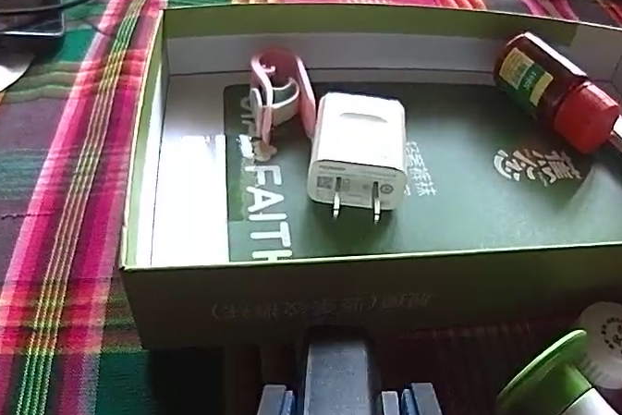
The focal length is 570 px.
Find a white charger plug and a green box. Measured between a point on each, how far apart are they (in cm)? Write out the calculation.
White charger plug: at (356, 148), depth ≈ 19.0 cm
Green box: at (436, 274), depth ≈ 14.6 cm
Difference across the image ≈ 4.5 cm
Depth difference = 19.0 - 14.6 = 4.4 cm
Straight-line distance = √(difference across the image² + depth difference²) = √(4.5² + 4.4²) = 6.3 cm
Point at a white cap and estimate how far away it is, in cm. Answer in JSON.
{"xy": [616, 343], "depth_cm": 15.3}
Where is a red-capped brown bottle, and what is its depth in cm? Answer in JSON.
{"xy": [556, 88], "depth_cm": 22.5}
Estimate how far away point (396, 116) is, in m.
0.204
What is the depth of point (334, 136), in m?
0.193
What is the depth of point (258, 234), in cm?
18.6
